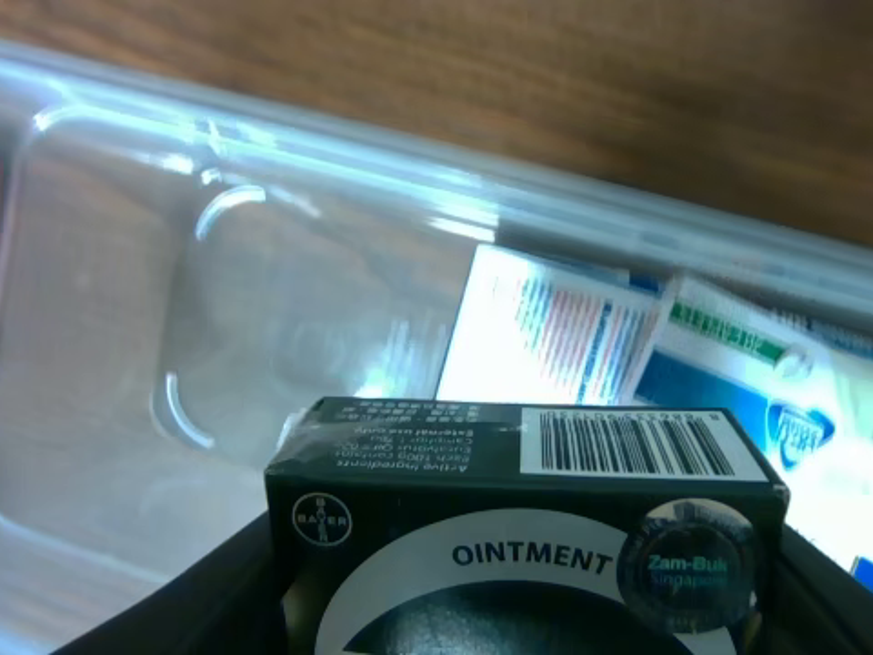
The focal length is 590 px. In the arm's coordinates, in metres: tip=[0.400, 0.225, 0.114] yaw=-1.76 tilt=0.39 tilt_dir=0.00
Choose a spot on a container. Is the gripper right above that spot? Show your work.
Container: at (242, 233)
Going straight down, the gripper lands at: (520, 541)
Error right in the image ≈ -0.117 m
Error up in the image ≈ 0.062 m
Image right, in the arm's axes = (cos(yaw), sin(yaw)) = (cos(-1.76), sin(-1.76)) = (-0.188, -0.982)
Image up, in the arm's axes = (-sin(yaw), cos(yaw)) = (0.982, -0.188)
Move = error right × image right + error up × image up = -0.117 × (-0.188, -0.982) + 0.062 × (0.982, -0.188) = (0.083, 0.103) m
New position = tip + move = (0.400, 0.225) + (0.083, 0.103) = (0.483, 0.328) m
Length of the move = √(0.083² + 0.103²) = 0.132 m
Lined up (within 0.02 m)? 0.132 ≥ 0.02, so no
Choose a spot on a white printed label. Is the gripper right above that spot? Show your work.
White printed label: at (655, 444)
Going straight down, the gripper lands at: (520, 541)
Error right in the image ≈ 0.019 m
Error up in the image ≈ 0.020 m
Image right, in the arm's axes = (cos(yaw), sin(yaw)) = (cos(-1.76), sin(-1.76)) = (-0.188, -0.982)
Image up, in the arm's axes = (-sin(yaw), cos(yaw)) = (0.982, -0.188)
Move = error right × image right + error up × image up = 0.019 × (-0.188, -0.982) + 0.020 × (0.982, -0.188) = (0.016, -0.022) m
New position = tip + move = (0.400, 0.225) + (0.016, -0.022) = (0.416, 0.203) m
Length of the move = √(0.016² + (-0.022)²) = 0.027 m
Lined up (within 0.02 m)? 0.027 ≥ 0.02, so no
